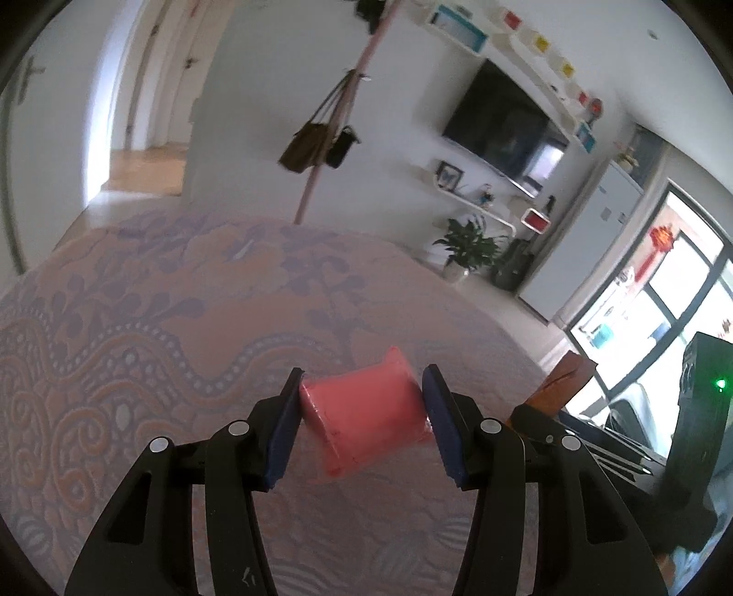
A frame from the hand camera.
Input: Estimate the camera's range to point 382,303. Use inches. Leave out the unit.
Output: 9.5
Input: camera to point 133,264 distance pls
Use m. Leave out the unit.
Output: 0.156
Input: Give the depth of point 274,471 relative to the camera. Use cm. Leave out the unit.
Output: 6.6
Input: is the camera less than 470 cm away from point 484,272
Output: Yes
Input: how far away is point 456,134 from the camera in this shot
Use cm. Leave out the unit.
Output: 139.4
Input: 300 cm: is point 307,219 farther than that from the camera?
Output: No
